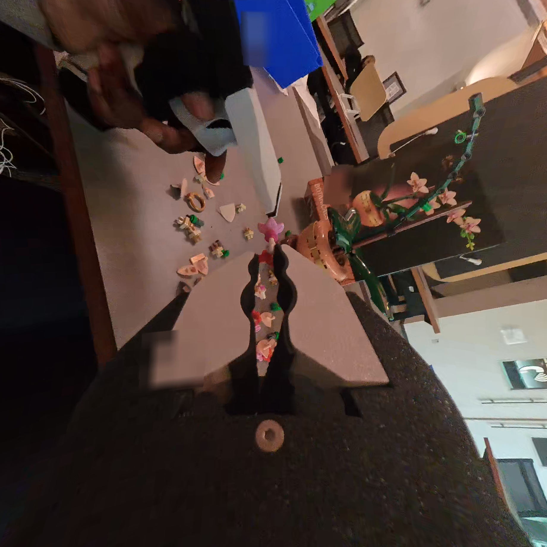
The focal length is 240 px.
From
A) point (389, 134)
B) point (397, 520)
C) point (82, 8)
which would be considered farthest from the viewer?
point (389, 134)

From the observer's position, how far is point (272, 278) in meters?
0.288

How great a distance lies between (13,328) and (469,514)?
301 millimetres

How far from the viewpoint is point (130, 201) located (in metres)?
0.174

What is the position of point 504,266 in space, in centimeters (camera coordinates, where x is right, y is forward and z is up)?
(40.4, 42.4, 1.3)

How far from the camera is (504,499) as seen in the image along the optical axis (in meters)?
1.579

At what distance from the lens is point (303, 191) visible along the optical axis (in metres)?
0.480

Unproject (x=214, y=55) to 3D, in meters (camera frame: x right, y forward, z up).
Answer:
(-0.026, 0.103, 0.096)

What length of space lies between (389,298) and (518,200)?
192.6cm

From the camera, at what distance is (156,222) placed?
0.187 meters

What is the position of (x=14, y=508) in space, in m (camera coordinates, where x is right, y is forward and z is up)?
(-0.178, 0.164, -0.161)

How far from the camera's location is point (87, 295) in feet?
0.491

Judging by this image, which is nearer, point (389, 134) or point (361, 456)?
point (361, 456)

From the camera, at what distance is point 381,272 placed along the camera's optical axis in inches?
15.03

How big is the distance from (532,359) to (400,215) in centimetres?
513.6

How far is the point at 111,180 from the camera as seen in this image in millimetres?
168

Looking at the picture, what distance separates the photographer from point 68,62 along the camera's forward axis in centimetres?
13.5

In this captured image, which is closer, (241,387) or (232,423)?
(232,423)

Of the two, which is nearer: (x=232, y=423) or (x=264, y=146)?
(x=232, y=423)

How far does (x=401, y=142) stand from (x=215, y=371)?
1.888ft

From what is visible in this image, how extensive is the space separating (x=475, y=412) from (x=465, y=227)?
5198 mm

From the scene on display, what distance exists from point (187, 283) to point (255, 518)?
0.171 metres

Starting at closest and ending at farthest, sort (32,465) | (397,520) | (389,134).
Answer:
(397,520)
(32,465)
(389,134)
